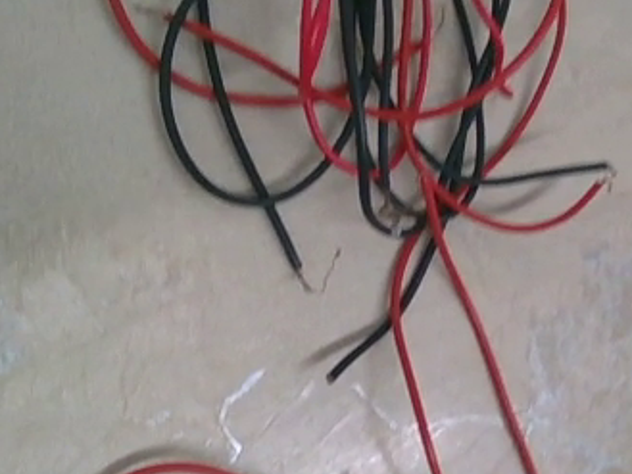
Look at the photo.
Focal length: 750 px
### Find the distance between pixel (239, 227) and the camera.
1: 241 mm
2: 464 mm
1

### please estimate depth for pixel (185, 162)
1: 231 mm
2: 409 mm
1

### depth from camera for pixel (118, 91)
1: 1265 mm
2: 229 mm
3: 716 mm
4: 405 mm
2

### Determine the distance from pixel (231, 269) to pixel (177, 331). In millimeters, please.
25 mm

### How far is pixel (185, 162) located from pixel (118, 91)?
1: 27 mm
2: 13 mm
1

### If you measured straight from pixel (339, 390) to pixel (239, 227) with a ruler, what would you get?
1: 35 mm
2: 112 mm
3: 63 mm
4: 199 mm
3

